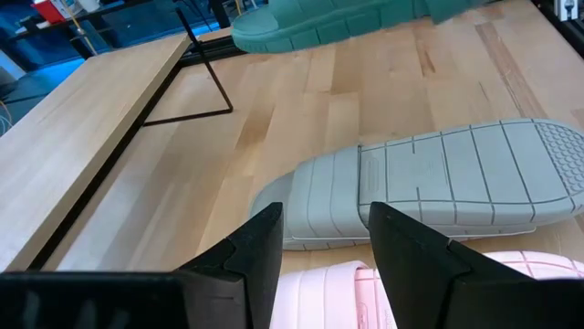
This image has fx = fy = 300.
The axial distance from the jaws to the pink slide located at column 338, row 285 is 8.0 centimetres.
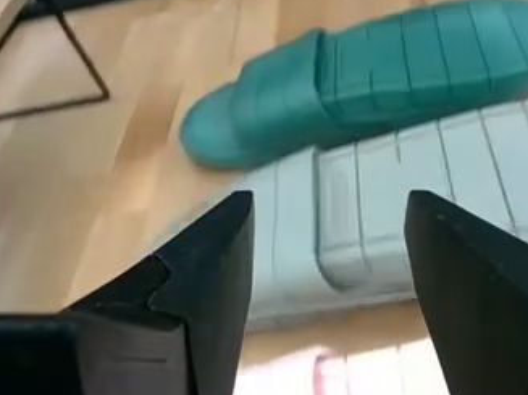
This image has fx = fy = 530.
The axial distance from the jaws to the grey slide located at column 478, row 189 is 16.3 centimetres.
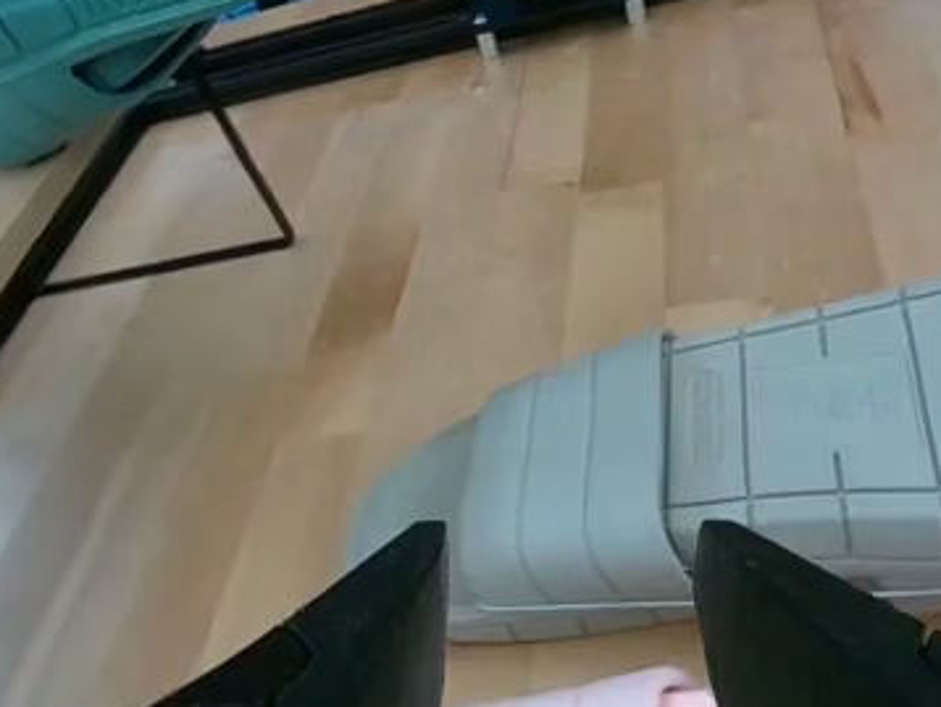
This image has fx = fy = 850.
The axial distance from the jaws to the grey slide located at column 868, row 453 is 14.0 centimetres.
